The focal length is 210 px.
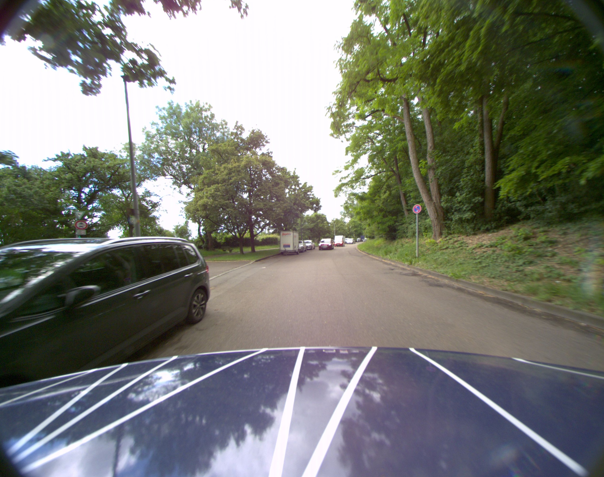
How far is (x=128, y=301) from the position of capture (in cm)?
258

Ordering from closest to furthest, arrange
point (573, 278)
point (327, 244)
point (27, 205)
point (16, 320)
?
1. point (16, 320)
2. point (573, 278)
3. point (27, 205)
4. point (327, 244)

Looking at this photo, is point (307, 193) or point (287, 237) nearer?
point (287, 237)

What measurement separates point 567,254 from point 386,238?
18252 mm

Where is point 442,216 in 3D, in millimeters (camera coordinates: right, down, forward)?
(7455, -1173, 11248)

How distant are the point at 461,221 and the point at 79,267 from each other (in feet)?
44.0

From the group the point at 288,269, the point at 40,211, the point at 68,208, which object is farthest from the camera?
the point at 40,211

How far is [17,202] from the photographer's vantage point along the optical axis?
15.7 m

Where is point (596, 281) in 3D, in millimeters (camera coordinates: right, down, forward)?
(6086, 882, 4351)

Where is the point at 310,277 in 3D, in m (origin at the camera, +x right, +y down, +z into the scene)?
(0.39, 1.69, 9.19)

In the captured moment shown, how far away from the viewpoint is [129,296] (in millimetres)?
2602

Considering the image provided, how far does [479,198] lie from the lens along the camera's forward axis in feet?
32.1

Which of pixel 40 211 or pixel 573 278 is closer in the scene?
pixel 573 278

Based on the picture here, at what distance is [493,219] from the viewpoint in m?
9.57

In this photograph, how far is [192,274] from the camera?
4.05 meters

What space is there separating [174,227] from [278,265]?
99.3ft

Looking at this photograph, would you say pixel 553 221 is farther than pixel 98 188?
No

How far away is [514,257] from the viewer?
21.5ft

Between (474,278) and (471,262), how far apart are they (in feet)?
4.96

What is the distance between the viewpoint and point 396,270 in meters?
10.0

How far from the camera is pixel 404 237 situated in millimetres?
17917

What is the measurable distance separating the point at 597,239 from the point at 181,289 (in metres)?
10.1

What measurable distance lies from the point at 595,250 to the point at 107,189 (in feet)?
95.6
